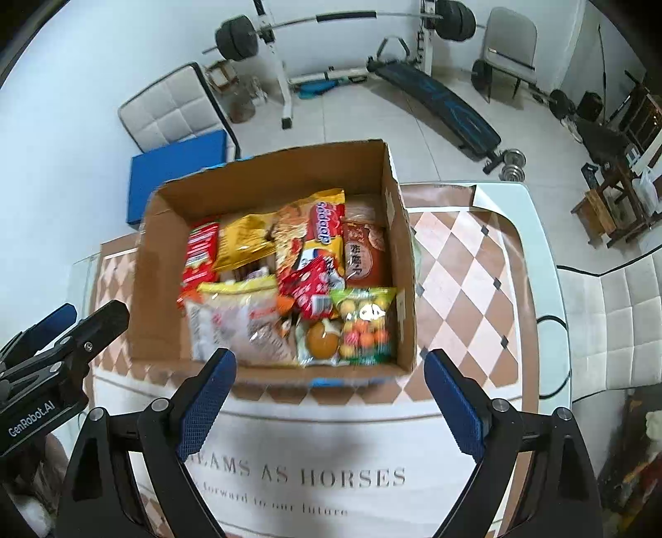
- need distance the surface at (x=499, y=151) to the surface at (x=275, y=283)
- Approximately 162.0 cm
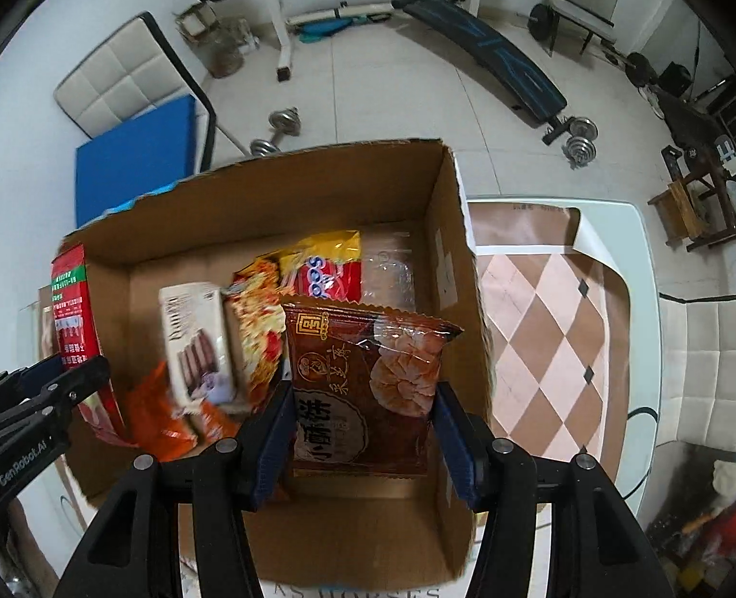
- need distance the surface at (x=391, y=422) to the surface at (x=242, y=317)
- Approximately 14.9 cm
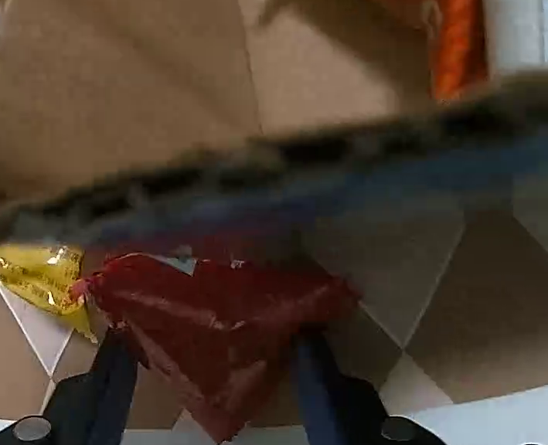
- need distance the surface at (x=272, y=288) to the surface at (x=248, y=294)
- Approximately 0.6 cm
